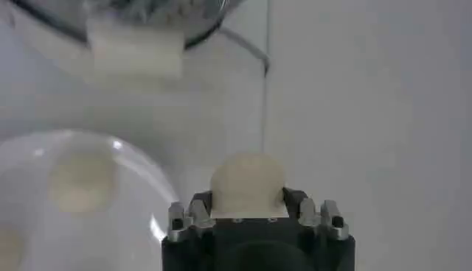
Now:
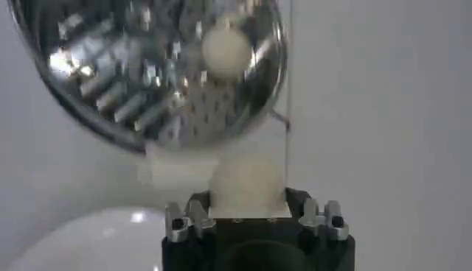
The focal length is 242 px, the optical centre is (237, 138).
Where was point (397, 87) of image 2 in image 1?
[376, 47]
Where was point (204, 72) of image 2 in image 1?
out of view
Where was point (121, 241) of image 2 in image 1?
[71, 174]
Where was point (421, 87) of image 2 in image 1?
[399, 50]
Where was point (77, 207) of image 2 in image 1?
[16, 132]
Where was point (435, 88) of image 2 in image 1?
[412, 52]
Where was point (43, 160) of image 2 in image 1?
out of view
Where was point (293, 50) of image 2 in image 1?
out of view
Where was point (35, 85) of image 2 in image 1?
out of view
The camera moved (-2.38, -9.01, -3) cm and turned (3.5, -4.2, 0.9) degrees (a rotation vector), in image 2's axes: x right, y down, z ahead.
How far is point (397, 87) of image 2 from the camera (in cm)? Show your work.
In image 1: (376, 47)
Lens distortion: small
With the camera's turn undone = (376, 47) rotated by (-3.5, 4.2, -0.9) degrees = (396, 57)
Parallax in y = 57 − 87 = -30 px
Pixels from centre = 57 − 138 = -81 px
Depth = (focal length × move down − pixels from centre × move ahead) / parallax = (242 × (-9.01) − (-81) × (-3)) / (-30) = (-2180.42 − 243) / (-30) = -2423.42 / (-30) = 80.8 cm
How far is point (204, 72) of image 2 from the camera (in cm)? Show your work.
In image 1: out of view, so can't triangulate
Depth by eye ≈ 34.8 cm
